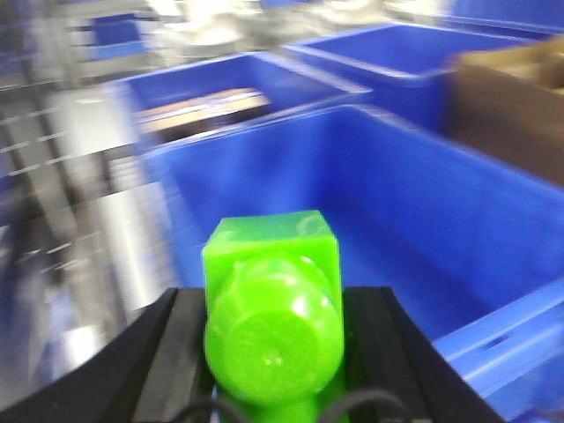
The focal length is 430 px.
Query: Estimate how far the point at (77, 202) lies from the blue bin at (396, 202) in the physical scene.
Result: Around 53.9 cm
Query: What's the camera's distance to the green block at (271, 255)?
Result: Around 10.0 cm
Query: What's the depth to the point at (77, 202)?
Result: Around 76.9 cm
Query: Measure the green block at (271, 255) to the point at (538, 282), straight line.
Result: Around 40.9 cm
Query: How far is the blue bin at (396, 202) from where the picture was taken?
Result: Around 59.0 cm
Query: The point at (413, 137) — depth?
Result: Around 52.8 cm
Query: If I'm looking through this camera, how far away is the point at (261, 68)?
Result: Around 103.6 cm
